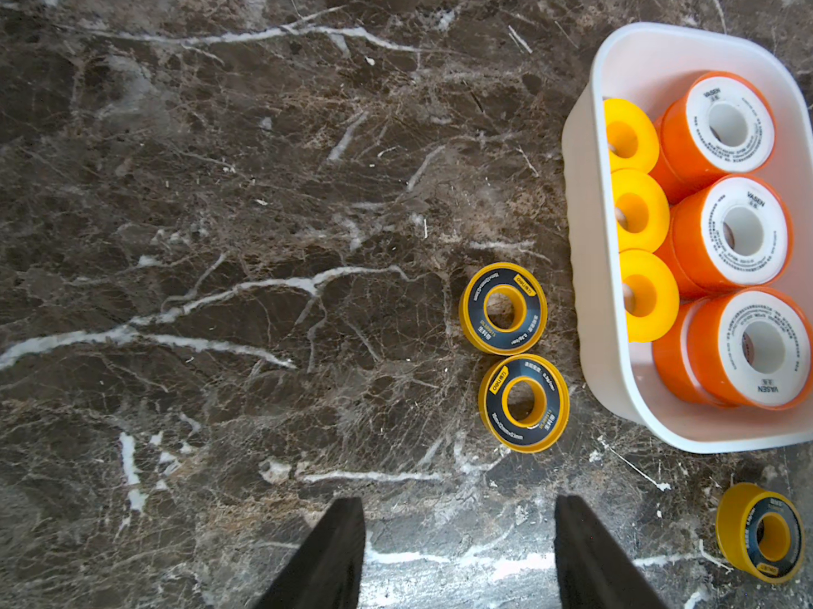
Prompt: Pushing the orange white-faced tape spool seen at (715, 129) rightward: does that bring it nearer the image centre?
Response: No.

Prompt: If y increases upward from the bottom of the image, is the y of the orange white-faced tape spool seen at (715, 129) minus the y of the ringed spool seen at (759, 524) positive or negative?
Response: Positive.

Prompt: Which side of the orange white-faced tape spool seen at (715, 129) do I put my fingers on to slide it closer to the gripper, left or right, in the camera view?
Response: Right.

